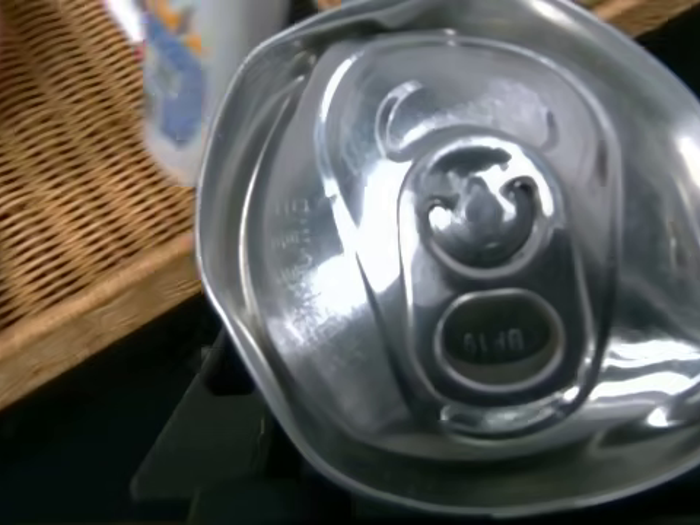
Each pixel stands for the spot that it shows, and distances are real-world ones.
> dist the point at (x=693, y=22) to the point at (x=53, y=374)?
The distance is about 49.3 cm.
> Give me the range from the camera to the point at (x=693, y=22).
It's roughly 35.2 cm from the lens.
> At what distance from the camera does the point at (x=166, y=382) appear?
Its depth is about 24.4 cm.
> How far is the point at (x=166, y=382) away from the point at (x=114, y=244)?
That's roughly 7.7 cm.
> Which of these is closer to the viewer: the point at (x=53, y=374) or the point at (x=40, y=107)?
That would be the point at (x=53, y=374).
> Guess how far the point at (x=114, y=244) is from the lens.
The point at (x=114, y=244) sits about 25.2 cm away.
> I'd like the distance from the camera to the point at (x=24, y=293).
About 24.0 cm.
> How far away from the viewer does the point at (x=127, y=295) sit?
The depth is 20.1 cm.
